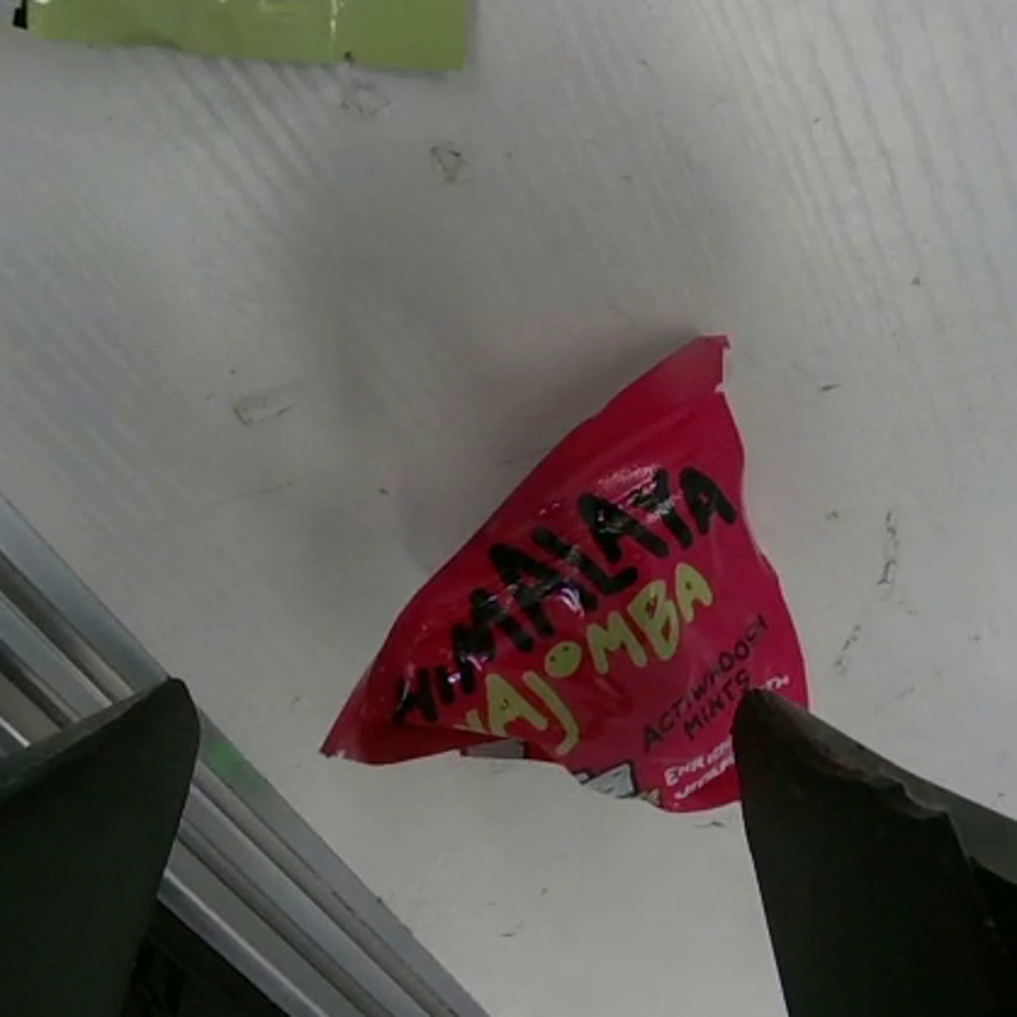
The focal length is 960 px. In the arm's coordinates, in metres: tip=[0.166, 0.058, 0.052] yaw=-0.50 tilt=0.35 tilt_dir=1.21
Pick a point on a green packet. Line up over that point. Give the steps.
Green packet: at (400, 42)
Spot straight below the gripper: (466, 676)
Error right in the image ≈ -0.010 m
Error up in the image ≈ 0.090 m
Image right, in the arm's axes = (cos(yaw), sin(yaw)) = (cos(-0.50), sin(-0.50)) = (0.878, -0.479)
Image up, in the arm's axes = (-sin(yaw), cos(yaw)) = (0.479, 0.878)
Move = error right × image right + error up × image up = -0.010 × (0.878, -0.479) + 0.090 × (0.479, 0.878) = (0.034, 0.084) m
New position = tip + move = (0.166, 0.058) + (0.034, 0.084) = (0.200, 0.142) m
Length of the move = √(0.034² + 0.084²) = 0.091 m
Already lined up (within 0.02 m)? 0.091 ≥ 0.02, so no
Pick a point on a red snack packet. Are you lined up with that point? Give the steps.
Red snack packet: at (602, 626)
Spot straight below the gripper: (466, 676)
Error right in the image ≈ 0.022 m
Error up in the image ≈ 0.008 m
Image right, in the arm's axes = (cos(yaw), sin(yaw)) = (cos(-0.50), sin(-0.50)) = (0.878, -0.479)
Image up, in the arm's axes = (-sin(yaw), cos(yaw)) = (0.479, 0.878)
Move = error right × image right + error up × image up = 0.022 × (0.878, -0.479) + 0.008 × (0.479, 0.878) = (0.023, -0.004) m
New position = tip + move = (0.166, 0.058) + (0.023, -0.004) = (0.189, 0.054) m
Length of the move = √(0.023² + (-0.004)²) = 0.023 m
Lined up (within 0.02 m)? 0.023 ≥ 0.02, so no
